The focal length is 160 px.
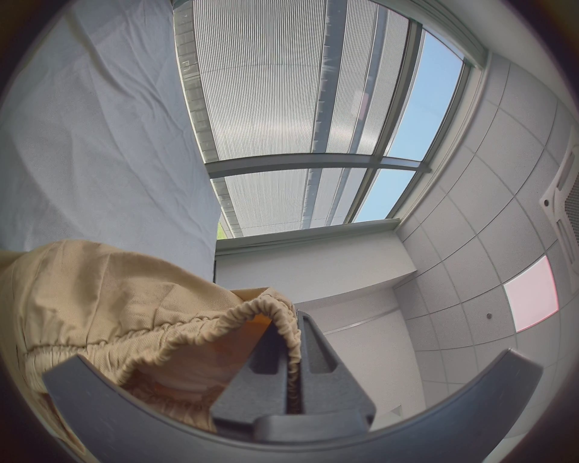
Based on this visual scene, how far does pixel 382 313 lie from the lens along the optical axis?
2226mm

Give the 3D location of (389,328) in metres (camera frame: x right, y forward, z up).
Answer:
(1.704, 2.098, -1.647)

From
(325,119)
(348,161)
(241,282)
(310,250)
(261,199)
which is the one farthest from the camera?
(310,250)

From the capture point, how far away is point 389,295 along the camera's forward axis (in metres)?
2.391

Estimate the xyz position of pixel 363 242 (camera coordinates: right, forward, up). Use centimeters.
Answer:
(111.1, 219.6, -16.4)

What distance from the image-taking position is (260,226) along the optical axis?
1.897m

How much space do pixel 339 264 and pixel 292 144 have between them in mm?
1537

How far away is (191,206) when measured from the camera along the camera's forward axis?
0.818 meters

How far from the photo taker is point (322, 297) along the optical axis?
175.4 centimetres

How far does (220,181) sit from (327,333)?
2.437m

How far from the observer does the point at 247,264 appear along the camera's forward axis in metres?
1.902

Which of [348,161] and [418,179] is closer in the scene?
[348,161]

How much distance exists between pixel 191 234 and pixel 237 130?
0.853 metres

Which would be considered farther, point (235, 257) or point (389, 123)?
point (235, 257)

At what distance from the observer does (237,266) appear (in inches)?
73.58

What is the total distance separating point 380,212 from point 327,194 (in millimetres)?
1161

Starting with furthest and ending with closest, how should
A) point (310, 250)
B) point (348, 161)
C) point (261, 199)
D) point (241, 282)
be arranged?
point (310, 250), point (241, 282), point (261, 199), point (348, 161)

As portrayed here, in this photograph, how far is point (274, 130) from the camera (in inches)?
44.08

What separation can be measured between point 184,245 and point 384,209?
8.315ft

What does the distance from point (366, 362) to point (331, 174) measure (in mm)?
2760

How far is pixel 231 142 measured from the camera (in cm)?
111.7

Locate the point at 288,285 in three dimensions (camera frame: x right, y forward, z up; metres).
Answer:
(-0.009, 1.814, -0.645)
